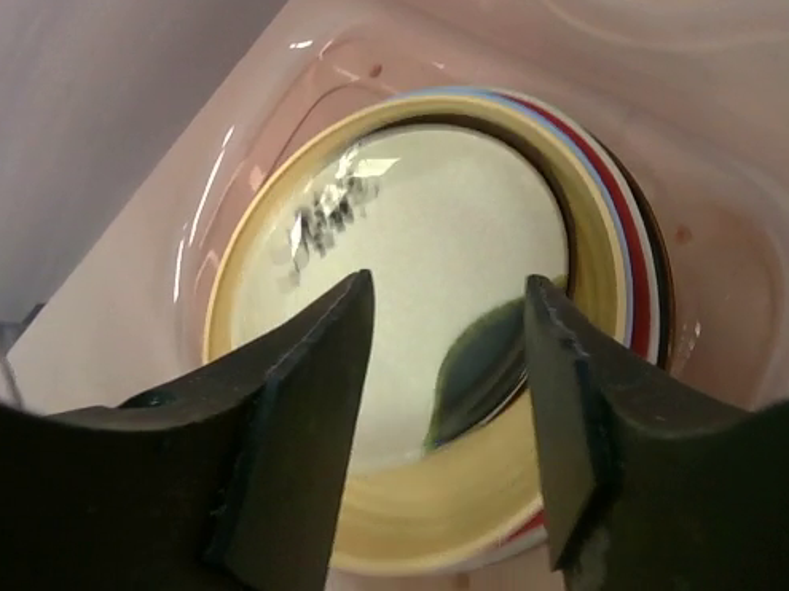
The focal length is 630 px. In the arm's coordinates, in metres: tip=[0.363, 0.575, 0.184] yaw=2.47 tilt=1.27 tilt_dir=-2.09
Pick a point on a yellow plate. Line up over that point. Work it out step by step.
Yellow plate: pixel (418, 516)
Spot straight below the gripper: (608, 363)
Gap right in the picture: about -0.065 m
Gap up in the picture: about -0.062 m
Picture right, in the arm's axes = (cos(yaw), sin(yaw)) = (cos(2.47), sin(2.47)) = (-0.783, 0.622)
Picture up, in the arm's axes = (-sin(yaw), cos(yaw)) = (-0.622, -0.783)
Move = gap right * picture right + gap up * picture up = -0.065 * (-0.783, 0.622) + (-0.062) * (-0.622, -0.783) = (0.089, 0.008) m
Target = tip + move = (0.363, 0.575) + (0.089, 0.008) = (0.452, 0.583) m
Distance to move = sqrt(0.089^2 + 0.008^2) = 0.089 m
Already lined up (within 0.02 m)? 0.089 >= 0.02, so no
